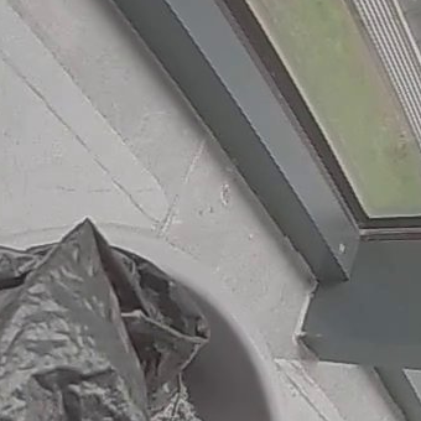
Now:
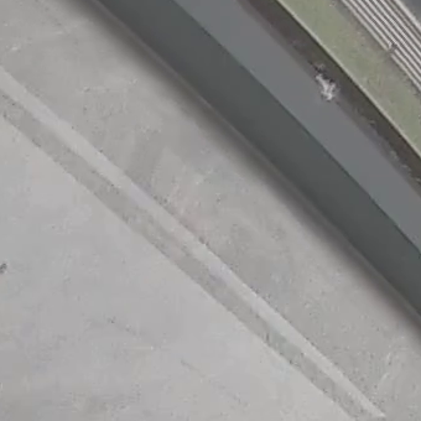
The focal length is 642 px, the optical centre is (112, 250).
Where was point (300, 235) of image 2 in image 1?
out of view
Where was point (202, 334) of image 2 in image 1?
out of view
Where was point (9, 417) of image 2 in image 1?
out of view
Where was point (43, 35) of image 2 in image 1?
out of view
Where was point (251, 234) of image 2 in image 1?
out of view
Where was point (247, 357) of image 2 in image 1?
out of view
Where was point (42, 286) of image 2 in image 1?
out of view
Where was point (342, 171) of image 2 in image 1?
out of view
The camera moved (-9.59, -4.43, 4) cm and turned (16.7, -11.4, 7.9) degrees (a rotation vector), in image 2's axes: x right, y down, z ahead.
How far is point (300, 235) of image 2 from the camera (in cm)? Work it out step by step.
Match in image 1: out of view, so can't triangulate
Depth ≈ 48.1 cm
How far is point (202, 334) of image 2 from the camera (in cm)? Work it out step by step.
Match in image 1: out of view, so can't triangulate
Depth ≈ 39.8 cm
